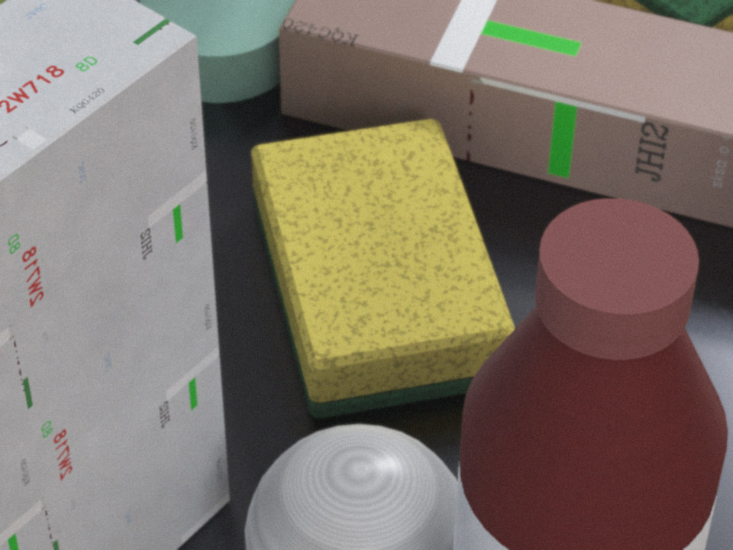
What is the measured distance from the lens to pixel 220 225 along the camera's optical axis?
2.031 ft

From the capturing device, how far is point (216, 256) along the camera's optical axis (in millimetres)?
610

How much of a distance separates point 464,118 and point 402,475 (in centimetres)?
16.9

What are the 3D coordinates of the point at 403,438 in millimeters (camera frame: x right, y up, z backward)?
(9, -40, -501)

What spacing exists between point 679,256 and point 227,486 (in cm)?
19.6

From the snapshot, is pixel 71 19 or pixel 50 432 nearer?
pixel 71 19

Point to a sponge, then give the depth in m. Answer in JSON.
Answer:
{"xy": [377, 266], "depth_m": 0.575}

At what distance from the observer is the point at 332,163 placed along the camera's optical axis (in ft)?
1.978

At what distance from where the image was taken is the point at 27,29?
427mm

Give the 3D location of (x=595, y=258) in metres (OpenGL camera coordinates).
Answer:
(0.043, 0.003, -0.383)

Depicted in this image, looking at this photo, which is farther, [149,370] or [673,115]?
[673,115]

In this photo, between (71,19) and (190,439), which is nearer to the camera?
(71,19)

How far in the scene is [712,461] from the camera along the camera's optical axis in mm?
410

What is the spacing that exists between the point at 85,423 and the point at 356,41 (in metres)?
0.195

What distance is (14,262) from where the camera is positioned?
41.5 centimetres

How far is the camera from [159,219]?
0.451 meters

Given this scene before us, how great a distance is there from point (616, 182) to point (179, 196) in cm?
20.7

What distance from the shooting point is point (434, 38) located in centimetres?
62.1
